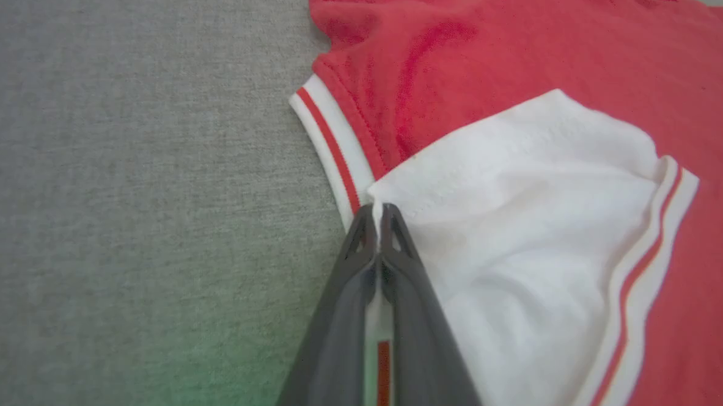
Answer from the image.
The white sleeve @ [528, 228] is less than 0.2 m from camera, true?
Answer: yes
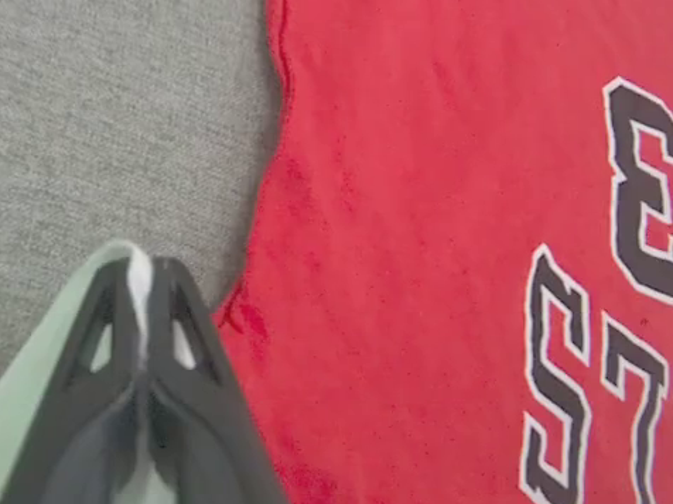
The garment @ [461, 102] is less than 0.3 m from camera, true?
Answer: yes
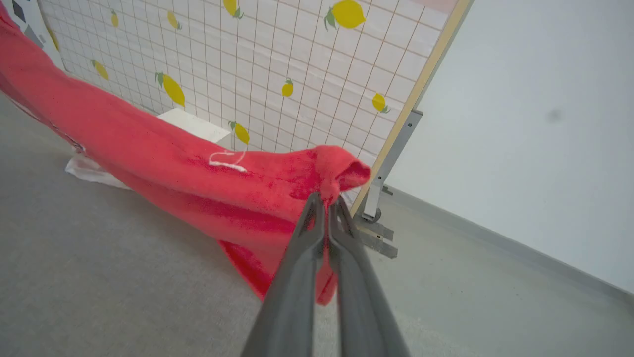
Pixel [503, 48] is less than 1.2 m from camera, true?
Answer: yes
